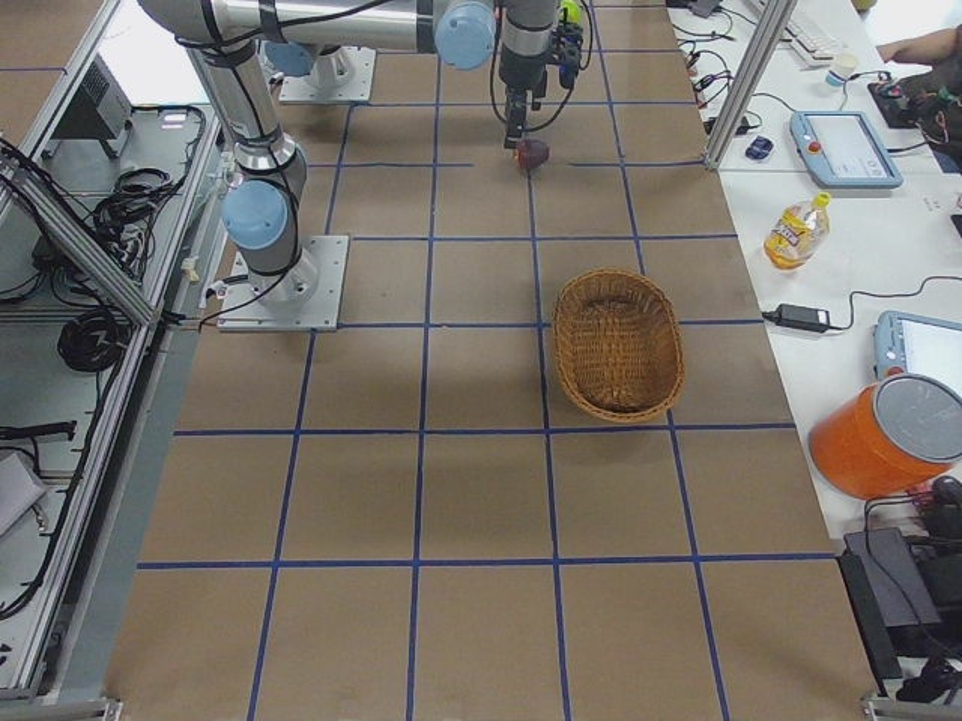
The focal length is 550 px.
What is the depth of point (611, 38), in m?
1.694
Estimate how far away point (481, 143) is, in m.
1.457
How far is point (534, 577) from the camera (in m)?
0.932
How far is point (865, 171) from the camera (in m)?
1.462
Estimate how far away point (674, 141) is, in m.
1.457
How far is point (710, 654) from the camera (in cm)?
87.3
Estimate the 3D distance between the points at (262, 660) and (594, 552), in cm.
56.3
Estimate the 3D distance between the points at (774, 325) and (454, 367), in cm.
73.9
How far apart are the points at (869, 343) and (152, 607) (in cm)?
149.6
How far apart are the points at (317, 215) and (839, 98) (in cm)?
156.0
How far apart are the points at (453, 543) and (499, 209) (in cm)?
78.6
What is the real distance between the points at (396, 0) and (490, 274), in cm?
62.1
